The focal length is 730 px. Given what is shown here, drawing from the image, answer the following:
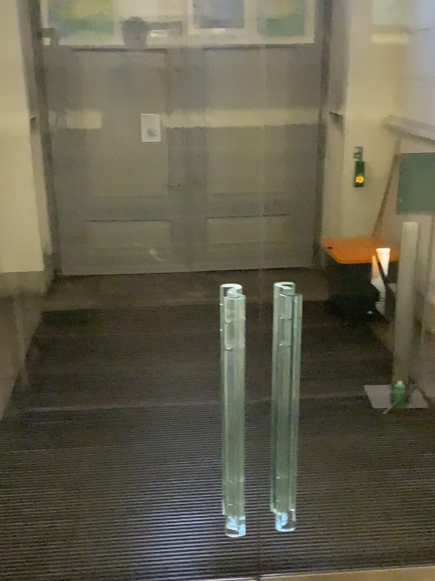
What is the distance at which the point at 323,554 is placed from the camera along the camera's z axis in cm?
373

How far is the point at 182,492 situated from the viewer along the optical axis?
14.2ft

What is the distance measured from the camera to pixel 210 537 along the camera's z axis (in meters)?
3.90

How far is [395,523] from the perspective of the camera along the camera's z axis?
3975 millimetres

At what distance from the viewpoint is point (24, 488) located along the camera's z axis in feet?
14.2

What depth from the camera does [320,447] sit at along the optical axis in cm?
478

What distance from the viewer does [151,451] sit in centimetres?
478

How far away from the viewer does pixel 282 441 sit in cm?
484
